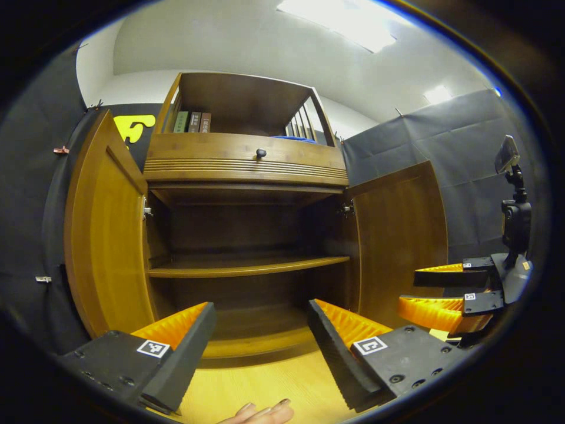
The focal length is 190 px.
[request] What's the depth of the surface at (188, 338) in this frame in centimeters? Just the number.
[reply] 8.0
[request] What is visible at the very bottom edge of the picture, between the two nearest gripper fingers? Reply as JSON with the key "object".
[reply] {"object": "part of a human hand"}
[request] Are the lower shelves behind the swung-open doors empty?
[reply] Yes, they are empty.
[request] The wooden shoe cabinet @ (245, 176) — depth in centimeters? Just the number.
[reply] 44.8
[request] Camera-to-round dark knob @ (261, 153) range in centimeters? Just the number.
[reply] 45.9
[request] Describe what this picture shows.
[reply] A fisheye view from a gripper with orange and black fingers faces a brown wooden cabinet with its two doors open, with a second gripper at the right and part of a hand at the bottom.
